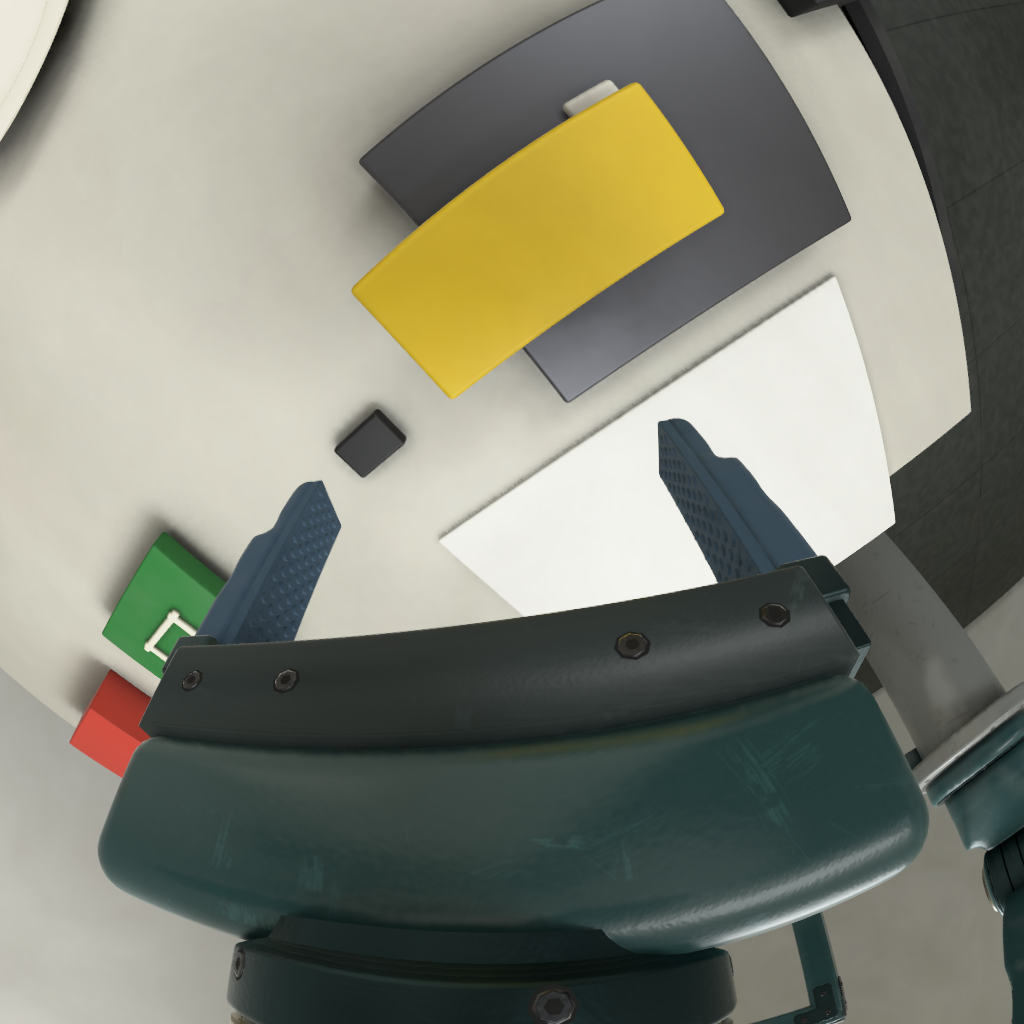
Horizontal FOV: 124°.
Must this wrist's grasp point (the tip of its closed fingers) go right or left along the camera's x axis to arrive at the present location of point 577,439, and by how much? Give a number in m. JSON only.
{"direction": "right", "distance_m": 0.040}

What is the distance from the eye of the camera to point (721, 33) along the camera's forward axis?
0.100 m

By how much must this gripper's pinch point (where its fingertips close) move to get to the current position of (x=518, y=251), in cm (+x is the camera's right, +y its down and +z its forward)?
(0.9, -6.4, -2.8)

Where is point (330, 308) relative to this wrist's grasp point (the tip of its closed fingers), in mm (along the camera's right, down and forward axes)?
(-75, -80, 38)

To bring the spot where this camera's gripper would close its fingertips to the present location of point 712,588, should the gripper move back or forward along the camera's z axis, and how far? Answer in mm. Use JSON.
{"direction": "back", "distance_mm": 88}

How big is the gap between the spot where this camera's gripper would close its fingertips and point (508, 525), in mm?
108

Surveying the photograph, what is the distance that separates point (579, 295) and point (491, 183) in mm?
43

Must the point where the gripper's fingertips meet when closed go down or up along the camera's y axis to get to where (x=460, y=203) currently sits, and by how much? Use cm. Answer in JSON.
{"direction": "up", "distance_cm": 7.6}

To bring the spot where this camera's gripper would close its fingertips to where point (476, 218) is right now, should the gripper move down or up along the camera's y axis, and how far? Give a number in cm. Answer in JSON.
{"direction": "up", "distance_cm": 7.3}

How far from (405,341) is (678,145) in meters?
0.105

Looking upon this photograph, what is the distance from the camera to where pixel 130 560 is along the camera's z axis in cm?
27.0

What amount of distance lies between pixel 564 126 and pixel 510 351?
0.073m

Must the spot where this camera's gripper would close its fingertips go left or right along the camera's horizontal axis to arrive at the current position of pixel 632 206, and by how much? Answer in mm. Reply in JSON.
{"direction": "right", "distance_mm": 43}

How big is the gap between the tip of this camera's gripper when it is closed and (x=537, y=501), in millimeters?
100

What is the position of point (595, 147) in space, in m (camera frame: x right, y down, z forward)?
(0.024, -0.104, 0.106)

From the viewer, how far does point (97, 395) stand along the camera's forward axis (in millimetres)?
199

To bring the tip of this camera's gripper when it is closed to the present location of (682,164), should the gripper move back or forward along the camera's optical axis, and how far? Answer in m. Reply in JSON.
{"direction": "back", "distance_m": 0.044}

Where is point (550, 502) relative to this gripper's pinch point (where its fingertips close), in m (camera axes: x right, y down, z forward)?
(0.028, 0.007, 0.099)

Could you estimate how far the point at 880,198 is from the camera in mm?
153

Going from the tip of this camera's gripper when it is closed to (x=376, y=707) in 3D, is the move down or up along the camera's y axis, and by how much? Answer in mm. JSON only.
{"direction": "down", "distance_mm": 38}
